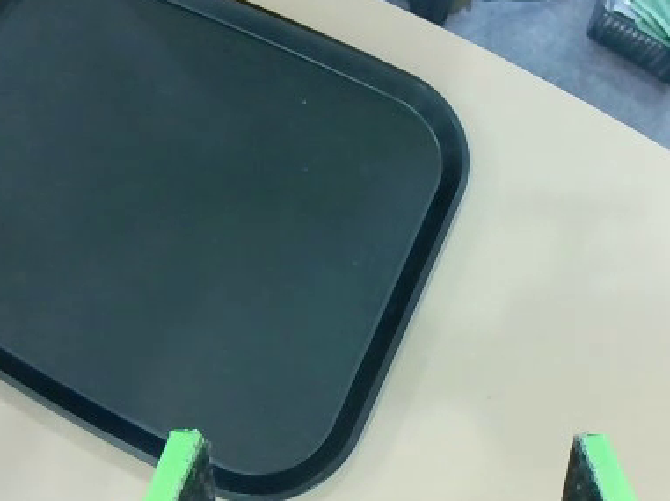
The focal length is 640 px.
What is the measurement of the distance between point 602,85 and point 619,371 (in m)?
1.255

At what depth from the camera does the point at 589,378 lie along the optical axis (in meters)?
0.355

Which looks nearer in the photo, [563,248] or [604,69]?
[563,248]

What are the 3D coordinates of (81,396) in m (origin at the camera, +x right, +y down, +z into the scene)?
(-0.140, 0.079, 0.325)

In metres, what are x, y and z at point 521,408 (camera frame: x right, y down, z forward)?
(0.106, 0.091, 0.348)

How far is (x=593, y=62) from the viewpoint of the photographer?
56.36 inches

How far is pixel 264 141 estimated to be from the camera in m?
0.371

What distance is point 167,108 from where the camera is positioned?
37.1 centimetres

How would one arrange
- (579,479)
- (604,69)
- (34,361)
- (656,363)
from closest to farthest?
(579,479)
(34,361)
(656,363)
(604,69)

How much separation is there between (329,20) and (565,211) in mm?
196

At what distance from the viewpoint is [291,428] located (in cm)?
33.1

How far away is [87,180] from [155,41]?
0.328 feet

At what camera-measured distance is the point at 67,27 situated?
14.96 inches

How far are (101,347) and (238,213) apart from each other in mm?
108

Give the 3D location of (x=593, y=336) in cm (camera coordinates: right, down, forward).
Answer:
(15.6, 5.2, 36.2)

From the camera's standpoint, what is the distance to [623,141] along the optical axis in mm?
398

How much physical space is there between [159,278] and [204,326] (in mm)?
37

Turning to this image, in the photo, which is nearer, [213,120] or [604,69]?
[213,120]

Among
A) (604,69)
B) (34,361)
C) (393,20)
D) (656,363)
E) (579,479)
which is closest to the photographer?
(579,479)

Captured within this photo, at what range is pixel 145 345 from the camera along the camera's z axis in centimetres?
33.5

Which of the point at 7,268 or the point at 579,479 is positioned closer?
the point at 579,479

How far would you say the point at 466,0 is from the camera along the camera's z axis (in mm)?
1428

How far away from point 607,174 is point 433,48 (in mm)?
142
